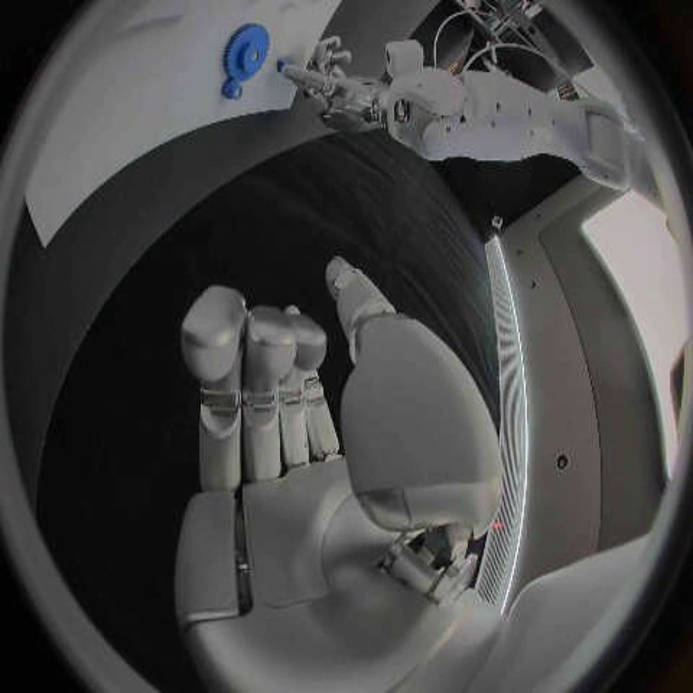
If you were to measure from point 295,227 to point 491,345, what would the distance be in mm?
1839

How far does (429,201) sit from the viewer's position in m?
1.490

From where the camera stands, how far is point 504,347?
1584 millimetres

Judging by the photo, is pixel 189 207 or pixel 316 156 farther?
pixel 316 156

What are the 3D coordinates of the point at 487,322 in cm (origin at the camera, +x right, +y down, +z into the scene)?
(141.5, -18.1, 158.3)

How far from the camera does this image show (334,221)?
2.600 ft

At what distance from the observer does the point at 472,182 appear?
6.885 feet

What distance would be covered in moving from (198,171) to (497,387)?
208.5cm

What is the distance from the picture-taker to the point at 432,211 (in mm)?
1456

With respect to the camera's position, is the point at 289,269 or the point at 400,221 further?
the point at 400,221

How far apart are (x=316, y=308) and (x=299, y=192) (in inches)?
17.41

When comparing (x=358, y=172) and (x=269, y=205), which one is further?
(x=358, y=172)

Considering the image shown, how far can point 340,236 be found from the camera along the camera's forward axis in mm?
791

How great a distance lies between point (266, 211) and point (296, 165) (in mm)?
325

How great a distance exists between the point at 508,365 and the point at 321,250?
192.0cm

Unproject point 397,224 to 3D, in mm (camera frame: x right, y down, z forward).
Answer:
(342, -589, 1070)

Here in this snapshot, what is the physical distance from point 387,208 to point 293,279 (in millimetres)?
786

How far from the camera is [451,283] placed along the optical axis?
1282 millimetres

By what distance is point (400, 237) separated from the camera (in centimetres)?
104.4

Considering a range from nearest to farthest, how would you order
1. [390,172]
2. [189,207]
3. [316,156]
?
[189,207]
[316,156]
[390,172]

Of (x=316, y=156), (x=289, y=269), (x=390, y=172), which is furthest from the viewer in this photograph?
(x=390, y=172)

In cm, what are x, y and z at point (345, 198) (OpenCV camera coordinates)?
(2.3, -59.2, 87.5)

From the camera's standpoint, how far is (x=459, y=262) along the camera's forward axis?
4.931ft
